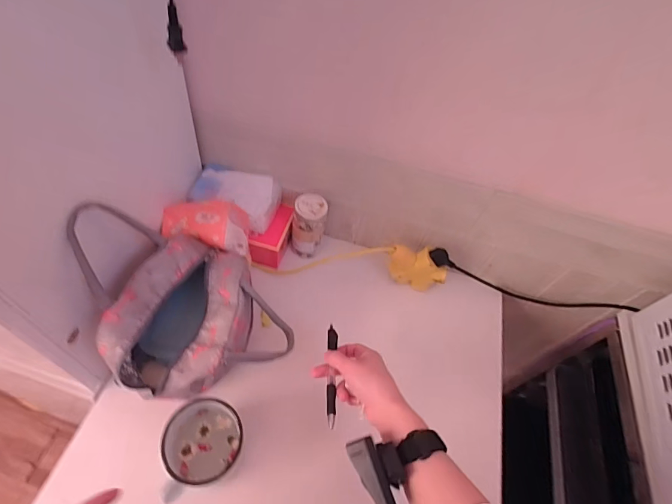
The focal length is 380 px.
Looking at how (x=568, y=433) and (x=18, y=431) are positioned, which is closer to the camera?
(x=568, y=433)

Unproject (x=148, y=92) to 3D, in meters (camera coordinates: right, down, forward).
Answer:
(-0.294, -0.249, 0.573)

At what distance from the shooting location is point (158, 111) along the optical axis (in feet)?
1.934

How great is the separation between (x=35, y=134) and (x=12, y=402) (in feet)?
3.802

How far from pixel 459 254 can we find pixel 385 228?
0.458 feet

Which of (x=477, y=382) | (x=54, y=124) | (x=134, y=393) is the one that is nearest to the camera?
(x=54, y=124)

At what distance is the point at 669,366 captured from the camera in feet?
1.933

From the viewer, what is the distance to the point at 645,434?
60.0 cm

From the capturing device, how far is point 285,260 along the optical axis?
73.6cm

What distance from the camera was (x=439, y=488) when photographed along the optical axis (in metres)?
0.374

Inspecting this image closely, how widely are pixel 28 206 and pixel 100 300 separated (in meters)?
0.148

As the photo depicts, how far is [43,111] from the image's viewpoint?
454 mm

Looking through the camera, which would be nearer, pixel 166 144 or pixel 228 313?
pixel 228 313

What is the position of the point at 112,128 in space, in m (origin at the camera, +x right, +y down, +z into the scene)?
(-0.332, -0.182, 0.538)

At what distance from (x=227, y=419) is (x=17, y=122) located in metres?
0.453

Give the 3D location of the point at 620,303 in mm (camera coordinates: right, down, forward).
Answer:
(491, 89, 719)

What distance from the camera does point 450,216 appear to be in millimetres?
648

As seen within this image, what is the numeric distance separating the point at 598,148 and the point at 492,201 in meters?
0.139

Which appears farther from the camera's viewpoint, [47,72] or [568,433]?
[568,433]

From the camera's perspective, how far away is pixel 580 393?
765mm

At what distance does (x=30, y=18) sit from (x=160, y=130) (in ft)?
0.675

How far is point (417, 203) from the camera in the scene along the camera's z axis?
65.8cm

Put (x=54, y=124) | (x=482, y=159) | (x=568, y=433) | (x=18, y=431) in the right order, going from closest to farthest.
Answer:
(x=54, y=124) → (x=482, y=159) → (x=568, y=433) → (x=18, y=431)
